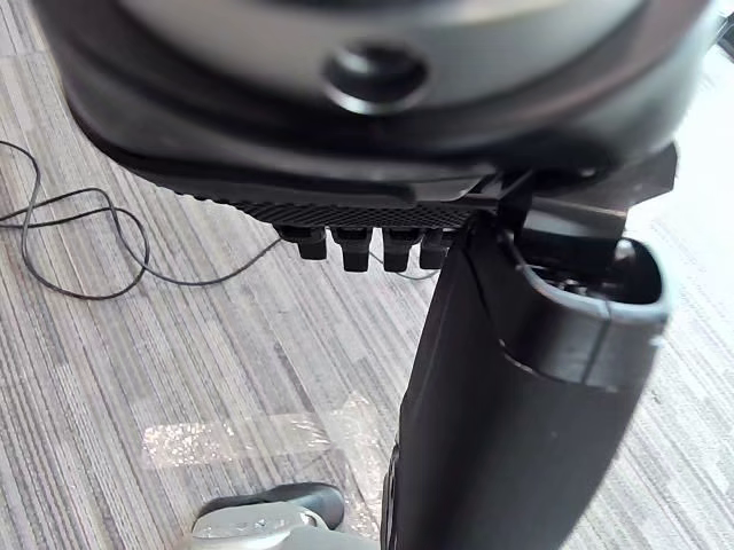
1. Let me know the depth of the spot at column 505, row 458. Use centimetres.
About 5.8 cm.
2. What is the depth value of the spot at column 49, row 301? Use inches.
About 22.5 in.
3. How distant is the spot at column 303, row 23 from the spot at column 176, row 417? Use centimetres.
About 66.1 cm.
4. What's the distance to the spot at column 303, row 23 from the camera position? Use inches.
About 1.6 in.
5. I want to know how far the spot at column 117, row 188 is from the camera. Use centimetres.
About 65.8 cm.
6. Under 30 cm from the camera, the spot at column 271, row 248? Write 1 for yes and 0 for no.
0
